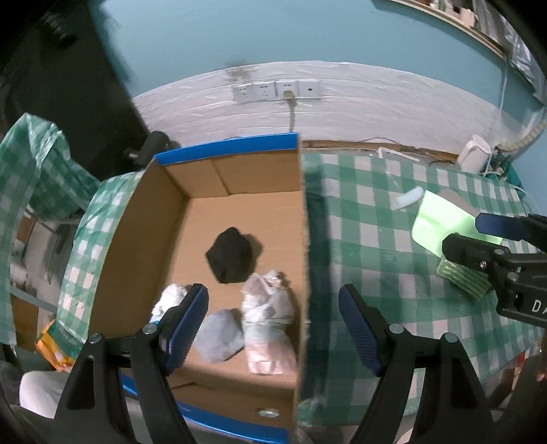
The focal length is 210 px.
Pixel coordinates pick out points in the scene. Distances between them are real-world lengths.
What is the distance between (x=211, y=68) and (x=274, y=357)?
2.928 feet

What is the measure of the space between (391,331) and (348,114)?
0.901 meters

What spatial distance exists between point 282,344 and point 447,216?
31.8 centimetres

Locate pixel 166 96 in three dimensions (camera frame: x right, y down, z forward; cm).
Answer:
(-46.7, -59.2, 70.1)

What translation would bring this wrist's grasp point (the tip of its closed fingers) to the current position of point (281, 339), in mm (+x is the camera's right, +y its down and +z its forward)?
(10, 79, 67)

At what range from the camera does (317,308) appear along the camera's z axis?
0.236m

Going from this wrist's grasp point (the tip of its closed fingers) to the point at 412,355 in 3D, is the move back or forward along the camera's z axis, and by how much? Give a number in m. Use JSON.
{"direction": "back", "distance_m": 0.078}

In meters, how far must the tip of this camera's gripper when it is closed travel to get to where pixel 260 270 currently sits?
0.154

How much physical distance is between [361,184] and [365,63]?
602mm

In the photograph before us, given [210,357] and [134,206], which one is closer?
[210,357]

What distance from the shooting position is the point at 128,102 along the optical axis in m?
0.667

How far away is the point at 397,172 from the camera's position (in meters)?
0.320

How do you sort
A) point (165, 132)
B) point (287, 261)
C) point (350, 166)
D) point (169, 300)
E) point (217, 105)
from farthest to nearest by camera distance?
1. point (165, 132)
2. point (217, 105)
3. point (350, 166)
4. point (287, 261)
5. point (169, 300)

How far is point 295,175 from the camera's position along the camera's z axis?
299mm

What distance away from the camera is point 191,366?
0.724ft

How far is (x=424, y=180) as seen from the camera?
31.1 cm

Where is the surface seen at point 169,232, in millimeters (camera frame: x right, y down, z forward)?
(-172, 4, 323)

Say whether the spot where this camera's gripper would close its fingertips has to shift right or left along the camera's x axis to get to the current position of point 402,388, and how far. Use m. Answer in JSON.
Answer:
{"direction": "right", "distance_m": 0.040}

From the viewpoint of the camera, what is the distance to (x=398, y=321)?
22.0 cm

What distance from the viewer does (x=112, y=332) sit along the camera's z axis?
181 millimetres

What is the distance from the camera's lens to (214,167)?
0.980ft

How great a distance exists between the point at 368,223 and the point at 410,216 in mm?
87

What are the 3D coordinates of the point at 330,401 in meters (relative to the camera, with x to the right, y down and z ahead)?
(0.067, 0.196, 0.174)

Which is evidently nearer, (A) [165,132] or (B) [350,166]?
(B) [350,166]

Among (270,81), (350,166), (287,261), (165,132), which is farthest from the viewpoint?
(165,132)

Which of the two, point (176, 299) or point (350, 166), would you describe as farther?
point (350, 166)

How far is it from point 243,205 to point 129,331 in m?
0.264
